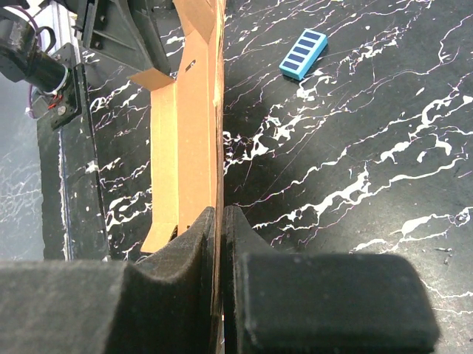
the way the small blue striped block at x=311, y=43 has to move sideways to be horizontally centred in the shot: left.
As the camera sees it, getting the cardboard at x=186, y=102 to the small blue striped block at x=311, y=43 takes a move of 5.6 inches to the right, 3.0 inches up and 0.8 inches forward.
